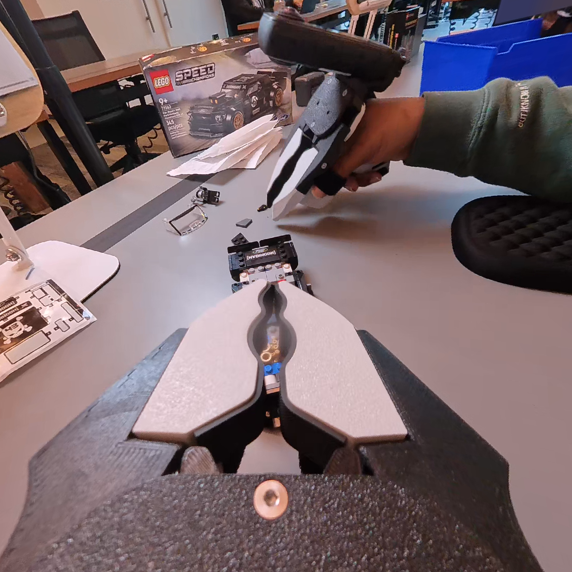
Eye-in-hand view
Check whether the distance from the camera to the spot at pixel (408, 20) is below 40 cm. no
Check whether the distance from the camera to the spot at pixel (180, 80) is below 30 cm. no
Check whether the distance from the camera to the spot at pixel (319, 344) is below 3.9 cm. no
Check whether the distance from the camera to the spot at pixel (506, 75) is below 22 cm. no
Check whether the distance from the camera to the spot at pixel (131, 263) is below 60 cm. yes
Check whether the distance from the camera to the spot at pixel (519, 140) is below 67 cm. yes
